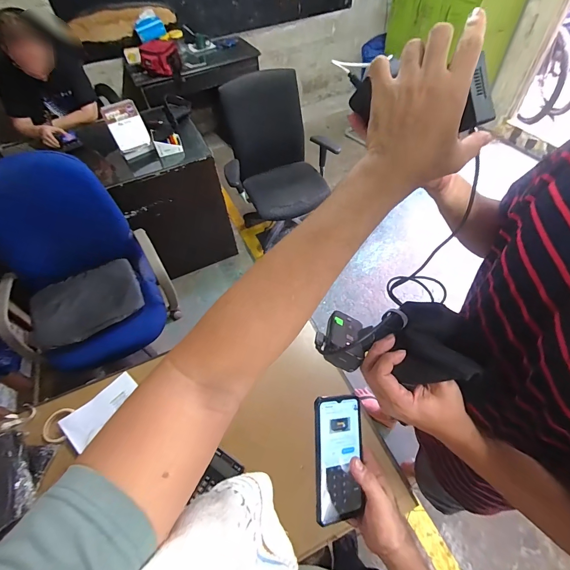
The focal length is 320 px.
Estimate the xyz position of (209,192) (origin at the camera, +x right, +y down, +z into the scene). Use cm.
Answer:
(-41.2, -50.5, 173.4)

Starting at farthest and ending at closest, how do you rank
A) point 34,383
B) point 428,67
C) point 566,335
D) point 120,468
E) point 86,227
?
point 34,383
point 86,227
point 566,335
point 428,67
point 120,468

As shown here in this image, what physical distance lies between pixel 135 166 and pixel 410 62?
1.64m

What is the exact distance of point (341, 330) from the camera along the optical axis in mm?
422

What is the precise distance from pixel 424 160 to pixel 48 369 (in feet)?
6.22

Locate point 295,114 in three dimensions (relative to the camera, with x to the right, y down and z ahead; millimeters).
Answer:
(59, -1006, 1885)

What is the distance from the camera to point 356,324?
1.507ft

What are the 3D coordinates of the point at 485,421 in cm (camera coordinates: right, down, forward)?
(29.4, 20.0, 46.8)

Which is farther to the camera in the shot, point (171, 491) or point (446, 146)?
point (446, 146)

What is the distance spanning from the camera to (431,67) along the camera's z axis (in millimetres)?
295

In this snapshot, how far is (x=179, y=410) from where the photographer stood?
24.5 centimetres

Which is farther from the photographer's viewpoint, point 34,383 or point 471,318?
point 34,383

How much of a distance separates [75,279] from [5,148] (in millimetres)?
934

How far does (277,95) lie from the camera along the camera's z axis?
1770mm

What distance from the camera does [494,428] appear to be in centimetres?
46.0

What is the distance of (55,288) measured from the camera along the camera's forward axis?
1475 millimetres

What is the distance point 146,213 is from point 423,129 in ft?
5.23

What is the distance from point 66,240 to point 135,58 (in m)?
1.67

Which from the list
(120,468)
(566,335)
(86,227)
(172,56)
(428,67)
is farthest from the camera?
(172,56)

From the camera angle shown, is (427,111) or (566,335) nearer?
(427,111)

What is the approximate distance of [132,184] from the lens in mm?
1496

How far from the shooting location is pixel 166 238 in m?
1.73

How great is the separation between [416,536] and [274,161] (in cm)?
199.4
